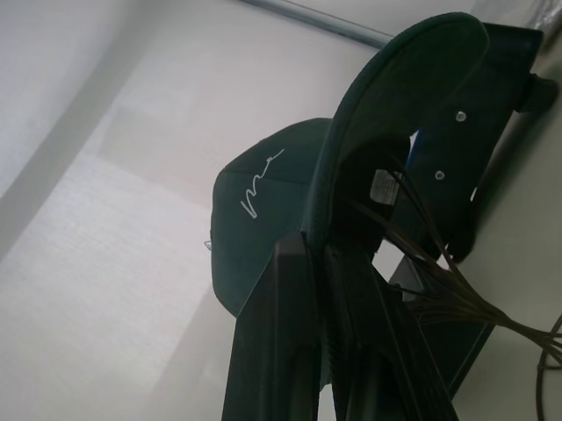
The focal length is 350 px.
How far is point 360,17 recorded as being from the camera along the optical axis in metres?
0.81

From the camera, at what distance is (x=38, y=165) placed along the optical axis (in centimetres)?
76.4

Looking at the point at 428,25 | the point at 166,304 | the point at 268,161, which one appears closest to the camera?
the point at 428,25

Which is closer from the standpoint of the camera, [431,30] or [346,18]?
[431,30]

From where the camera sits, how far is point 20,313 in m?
0.71

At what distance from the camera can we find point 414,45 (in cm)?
9.1

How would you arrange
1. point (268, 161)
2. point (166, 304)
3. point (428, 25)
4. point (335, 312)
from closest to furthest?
point (335, 312), point (428, 25), point (268, 161), point (166, 304)

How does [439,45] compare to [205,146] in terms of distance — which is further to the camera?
[205,146]

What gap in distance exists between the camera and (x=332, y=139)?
0.287 feet

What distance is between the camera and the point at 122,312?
71.2 cm

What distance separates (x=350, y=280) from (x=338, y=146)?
35 millimetres

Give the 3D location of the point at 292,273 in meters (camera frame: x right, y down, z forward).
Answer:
(0.002, 0.013, 0.073)

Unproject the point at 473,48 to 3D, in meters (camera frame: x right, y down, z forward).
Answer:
(0.059, -0.051, 0.106)

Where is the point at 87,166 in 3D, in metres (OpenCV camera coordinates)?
(-0.437, -0.104, 0.768)

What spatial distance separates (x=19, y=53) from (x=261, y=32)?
58.1 cm

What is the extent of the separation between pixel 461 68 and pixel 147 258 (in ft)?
2.38

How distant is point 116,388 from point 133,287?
0.658ft

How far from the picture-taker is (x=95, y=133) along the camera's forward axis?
0.78 metres

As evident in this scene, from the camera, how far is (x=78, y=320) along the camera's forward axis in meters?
0.71

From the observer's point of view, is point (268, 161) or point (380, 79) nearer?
point (380, 79)

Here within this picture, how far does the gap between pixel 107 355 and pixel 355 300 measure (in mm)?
780

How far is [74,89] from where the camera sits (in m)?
0.80

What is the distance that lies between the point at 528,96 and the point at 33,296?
3.095 feet
